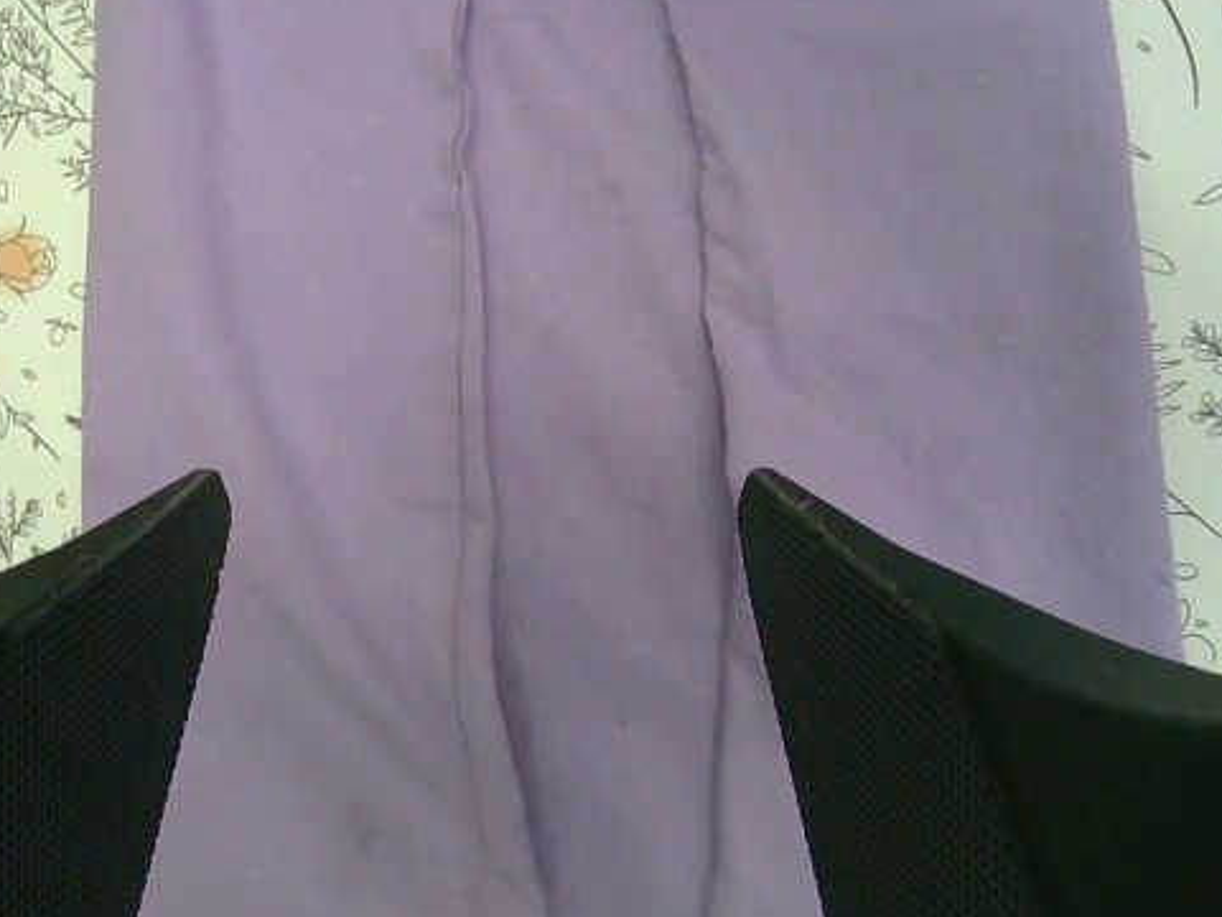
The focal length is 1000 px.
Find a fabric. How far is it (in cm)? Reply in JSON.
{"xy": [604, 131], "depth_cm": 24.6}
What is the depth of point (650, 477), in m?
0.24
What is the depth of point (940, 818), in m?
0.08
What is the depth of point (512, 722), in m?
0.24
